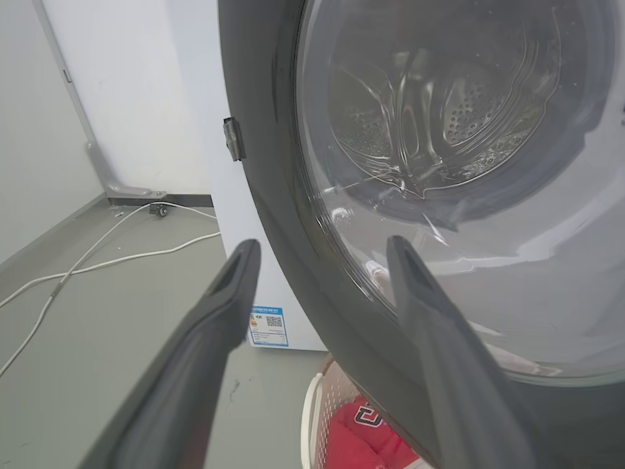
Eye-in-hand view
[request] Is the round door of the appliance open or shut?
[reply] The round door is open.
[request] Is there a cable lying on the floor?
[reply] Yes, a pale cable is lying on the floor at the left.
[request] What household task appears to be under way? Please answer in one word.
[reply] Laundry
[request] which is deeper the surface at <19, 407> or the surface at <17, 326>
[reply] surface at <17, 326>
